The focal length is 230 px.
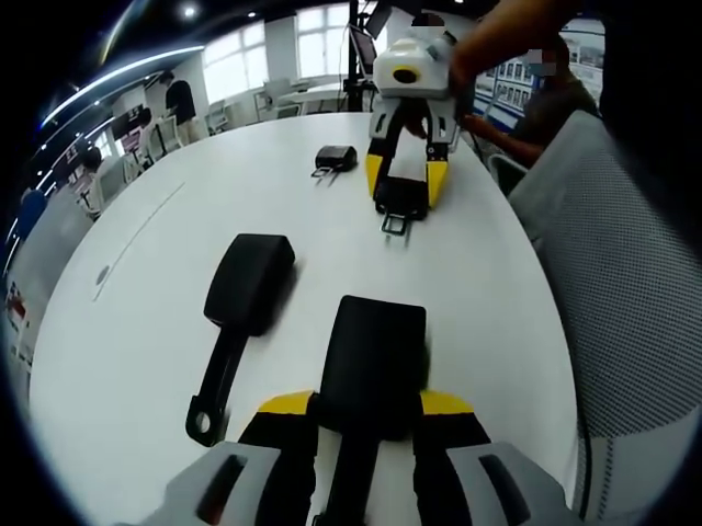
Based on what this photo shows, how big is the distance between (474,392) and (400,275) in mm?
100

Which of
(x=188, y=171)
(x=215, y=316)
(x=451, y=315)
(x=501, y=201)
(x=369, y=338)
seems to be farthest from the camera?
(x=188, y=171)

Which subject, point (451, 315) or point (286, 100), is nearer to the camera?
point (451, 315)

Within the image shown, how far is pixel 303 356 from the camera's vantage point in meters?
0.137

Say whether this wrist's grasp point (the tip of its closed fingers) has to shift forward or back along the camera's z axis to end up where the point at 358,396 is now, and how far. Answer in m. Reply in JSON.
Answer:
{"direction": "back", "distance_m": 0.022}

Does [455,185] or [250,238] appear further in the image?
[455,185]

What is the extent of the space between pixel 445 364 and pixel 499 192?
0.255 meters

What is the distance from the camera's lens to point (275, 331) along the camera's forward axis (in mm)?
148

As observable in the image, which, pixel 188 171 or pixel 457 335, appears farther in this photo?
pixel 188 171

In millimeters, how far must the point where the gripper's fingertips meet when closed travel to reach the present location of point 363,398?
24

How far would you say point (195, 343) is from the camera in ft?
0.459

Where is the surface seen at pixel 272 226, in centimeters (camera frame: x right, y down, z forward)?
(-8.9, -5.5, 21.8)

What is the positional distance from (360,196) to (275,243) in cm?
12.5

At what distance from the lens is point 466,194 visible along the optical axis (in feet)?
0.822

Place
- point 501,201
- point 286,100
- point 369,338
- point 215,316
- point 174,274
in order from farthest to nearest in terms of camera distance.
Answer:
point 286,100 → point 501,201 → point 174,274 → point 215,316 → point 369,338

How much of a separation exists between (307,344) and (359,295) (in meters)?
0.050

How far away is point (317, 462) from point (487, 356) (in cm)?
12.3

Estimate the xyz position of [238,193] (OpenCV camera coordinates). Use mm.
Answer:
(-168, -119, 270)

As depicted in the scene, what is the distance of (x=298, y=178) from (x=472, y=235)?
0.741ft

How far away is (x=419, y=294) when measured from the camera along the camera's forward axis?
16.4 centimetres

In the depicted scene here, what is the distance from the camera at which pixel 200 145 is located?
1.807 ft

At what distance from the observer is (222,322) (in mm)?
131

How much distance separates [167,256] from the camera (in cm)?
20.2

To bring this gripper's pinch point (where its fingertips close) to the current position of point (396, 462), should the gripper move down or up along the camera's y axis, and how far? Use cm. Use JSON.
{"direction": "down", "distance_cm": 4.0}

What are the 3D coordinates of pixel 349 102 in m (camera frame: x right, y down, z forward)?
(-0.048, -0.725, 0.741)

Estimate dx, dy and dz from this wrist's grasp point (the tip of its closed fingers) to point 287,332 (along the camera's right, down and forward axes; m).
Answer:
(-0.053, -0.024, 0.032)

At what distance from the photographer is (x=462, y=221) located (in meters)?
0.216
